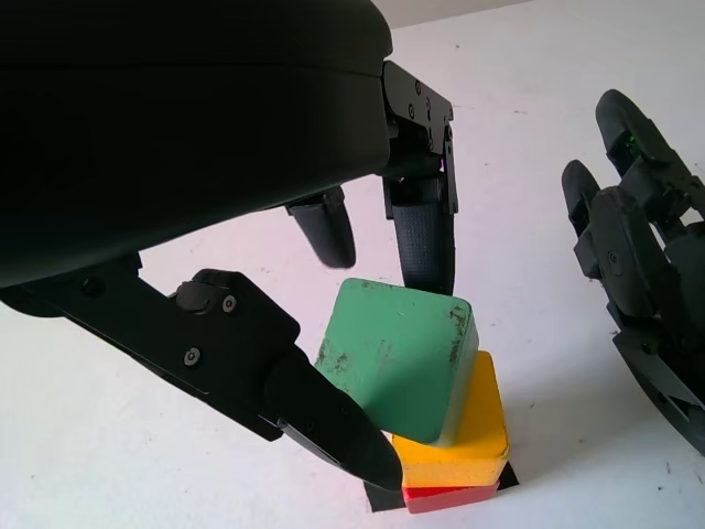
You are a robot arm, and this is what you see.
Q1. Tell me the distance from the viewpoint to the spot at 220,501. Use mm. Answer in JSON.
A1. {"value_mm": 267}

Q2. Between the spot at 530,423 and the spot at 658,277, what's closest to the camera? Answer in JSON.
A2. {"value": "spot at 658,277"}

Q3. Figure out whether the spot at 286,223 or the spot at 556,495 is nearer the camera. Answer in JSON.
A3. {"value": "spot at 556,495"}

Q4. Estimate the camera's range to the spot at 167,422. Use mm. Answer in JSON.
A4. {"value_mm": 297}

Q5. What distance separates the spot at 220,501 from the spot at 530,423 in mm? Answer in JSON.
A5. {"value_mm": 198}

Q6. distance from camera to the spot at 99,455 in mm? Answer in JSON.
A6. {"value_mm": 293}

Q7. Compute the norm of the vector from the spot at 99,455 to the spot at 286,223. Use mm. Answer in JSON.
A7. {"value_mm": 218}

